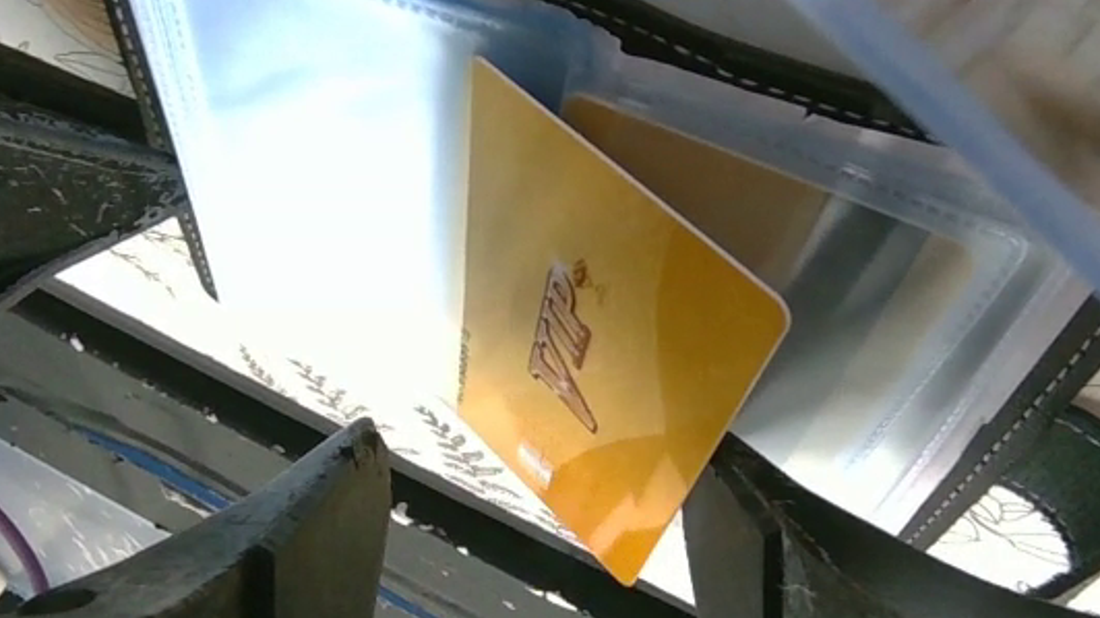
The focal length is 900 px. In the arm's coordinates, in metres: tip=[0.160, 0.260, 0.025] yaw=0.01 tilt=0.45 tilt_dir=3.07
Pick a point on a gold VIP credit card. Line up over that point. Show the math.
Gold VIP credit card: pixel (592, 356)
Where the gripper would land: (540, 423)
Offset right in the picture ≈ 0.008 m
Offset up in the picture ≈ 0.022 m
Picture right, in the arm's axes = (cos(yaw), sin(yaw)) = (cos(0.01), sin(0.01)) = (1.000, 0.010)
Picture up, in the arm's axes = (-sin(yaw), cos(yaw)) = (-0.010, 1.000)
Move = offset right × picture right + offset up × picture up = 0.008 × (1.000, 0.010) + 0.022 × (-0.010, 1.000) = (0.008, 0.022) m
New position = tip + move = (0.160, 0.260) + (0.008, 0.022) = (0.168, 0.282) m
Length of the move = √(0.008² + 0.022²) = 0.023 m
Lined up before moving (within 0.02 m)? 0.023 ≥ 0.02, so no
